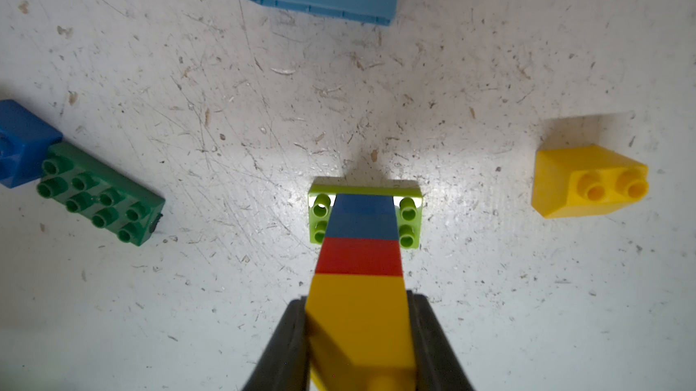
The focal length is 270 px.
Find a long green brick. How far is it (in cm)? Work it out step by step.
Pixel: (121, 207)
Endpoints: (85, 217), (112, 169)
Apparent size = sqrt((112 - 85)^2 + (217 - 169)^2) = 55 px
Real size: about 3.2 cm
Depth = focal length * real size / apparent size = 270 * 3.2 / 55 = 15.7 cm
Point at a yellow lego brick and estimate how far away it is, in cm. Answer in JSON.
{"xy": [586, 180], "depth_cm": 12.1}
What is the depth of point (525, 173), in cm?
15.4
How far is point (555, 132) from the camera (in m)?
0.146
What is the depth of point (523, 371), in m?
0.197
